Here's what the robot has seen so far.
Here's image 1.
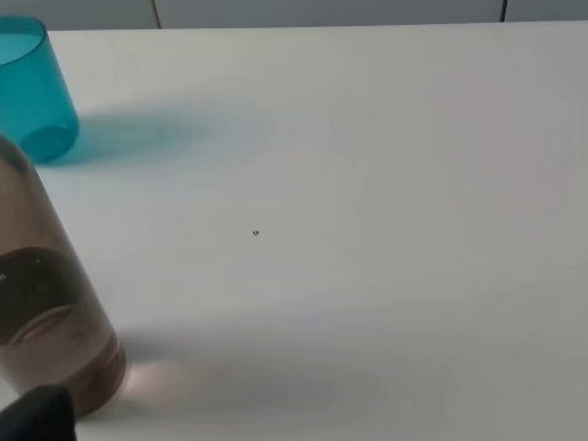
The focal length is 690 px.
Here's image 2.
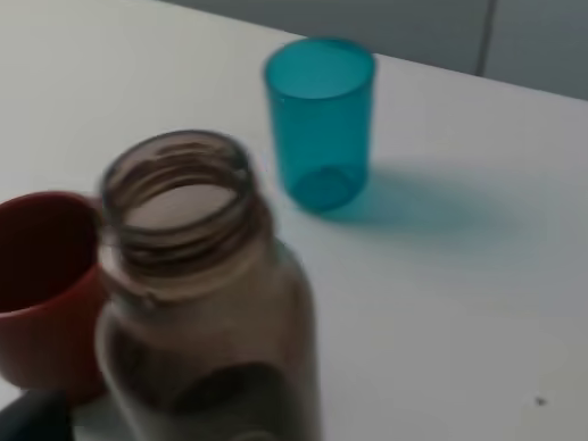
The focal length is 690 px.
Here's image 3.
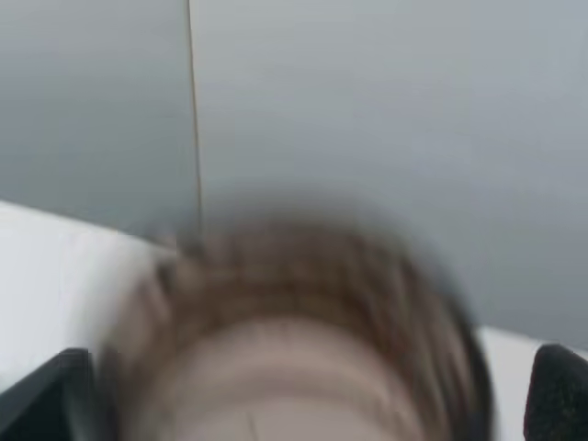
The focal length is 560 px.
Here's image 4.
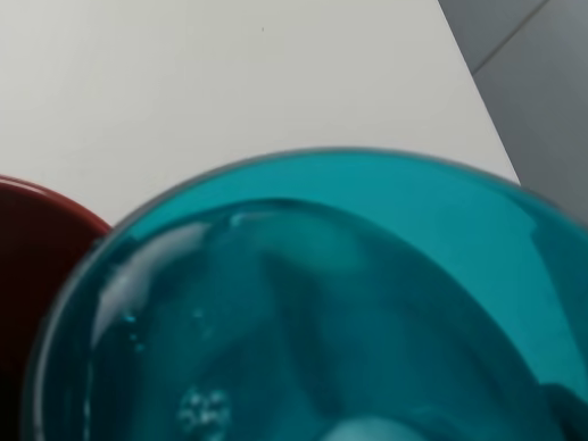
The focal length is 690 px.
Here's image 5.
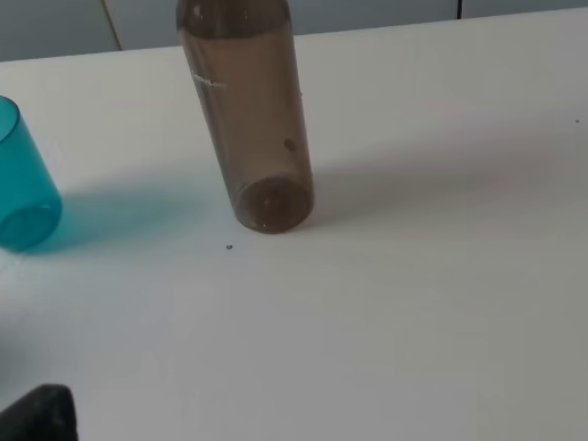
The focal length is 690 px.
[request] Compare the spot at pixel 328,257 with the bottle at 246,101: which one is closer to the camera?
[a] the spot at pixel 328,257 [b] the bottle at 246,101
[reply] [b]
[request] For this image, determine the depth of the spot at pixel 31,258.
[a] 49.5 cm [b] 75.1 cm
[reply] [a]
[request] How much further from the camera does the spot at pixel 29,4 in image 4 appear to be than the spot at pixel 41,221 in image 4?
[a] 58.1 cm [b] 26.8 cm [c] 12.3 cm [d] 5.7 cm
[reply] [c]
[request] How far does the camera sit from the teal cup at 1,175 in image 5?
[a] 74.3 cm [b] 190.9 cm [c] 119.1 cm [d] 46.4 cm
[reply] [d]
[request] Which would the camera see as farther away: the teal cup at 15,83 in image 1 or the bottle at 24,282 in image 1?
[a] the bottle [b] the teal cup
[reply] [b]
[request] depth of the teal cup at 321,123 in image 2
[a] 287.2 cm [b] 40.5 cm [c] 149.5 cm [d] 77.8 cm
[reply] [b]
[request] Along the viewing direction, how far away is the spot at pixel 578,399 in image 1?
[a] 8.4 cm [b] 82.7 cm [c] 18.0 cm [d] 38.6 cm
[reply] [d]
